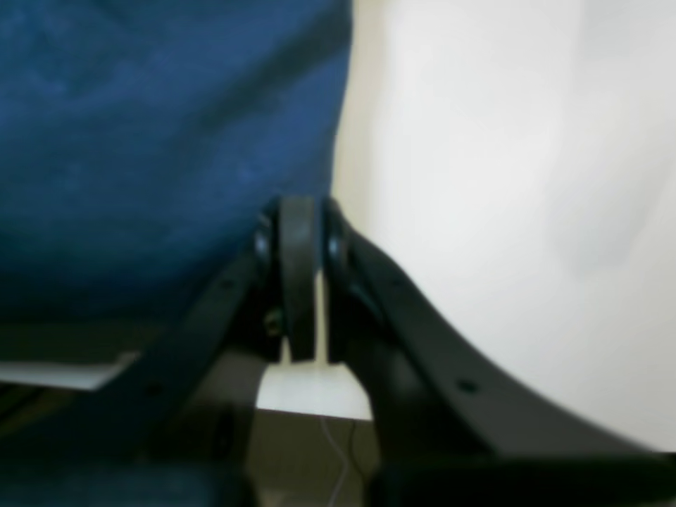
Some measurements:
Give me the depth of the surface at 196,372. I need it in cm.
approx. 5.9 cm
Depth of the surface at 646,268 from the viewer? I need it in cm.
approx. 22.6 cm
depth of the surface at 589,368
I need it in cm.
approx. 21.7 cm
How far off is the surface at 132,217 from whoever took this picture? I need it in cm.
approx. 13.9 cm
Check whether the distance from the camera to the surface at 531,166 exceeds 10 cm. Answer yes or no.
yes
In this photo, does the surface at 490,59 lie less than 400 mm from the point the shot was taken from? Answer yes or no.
yes
